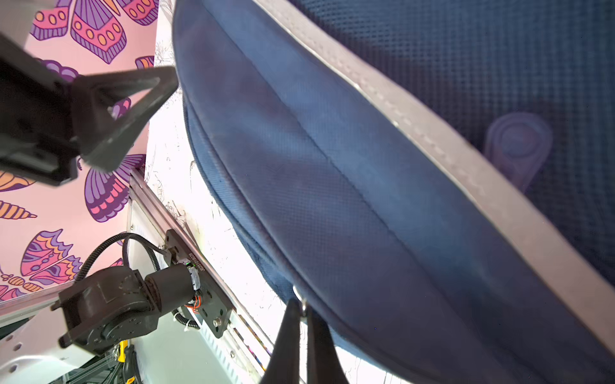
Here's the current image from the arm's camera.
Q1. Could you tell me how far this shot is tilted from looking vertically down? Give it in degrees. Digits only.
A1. 34

